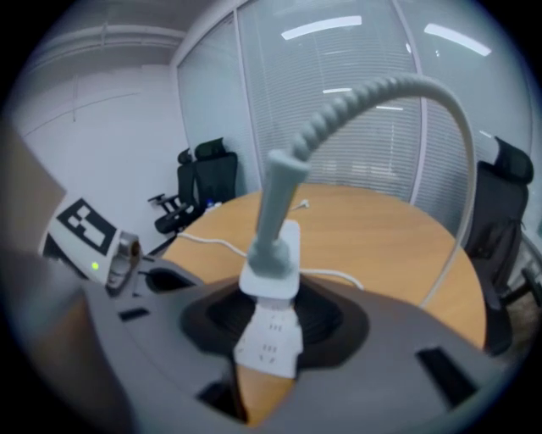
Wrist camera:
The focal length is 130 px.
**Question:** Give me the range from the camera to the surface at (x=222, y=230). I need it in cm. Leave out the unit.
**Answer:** 43.0

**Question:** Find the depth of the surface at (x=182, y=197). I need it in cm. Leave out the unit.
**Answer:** 143.9

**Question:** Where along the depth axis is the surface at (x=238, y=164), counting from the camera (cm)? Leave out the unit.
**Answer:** 112.0

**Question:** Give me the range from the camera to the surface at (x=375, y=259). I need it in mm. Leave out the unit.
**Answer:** 235

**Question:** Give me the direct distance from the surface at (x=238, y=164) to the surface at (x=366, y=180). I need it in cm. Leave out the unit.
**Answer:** 102.6

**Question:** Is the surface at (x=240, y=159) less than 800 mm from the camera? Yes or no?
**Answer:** no

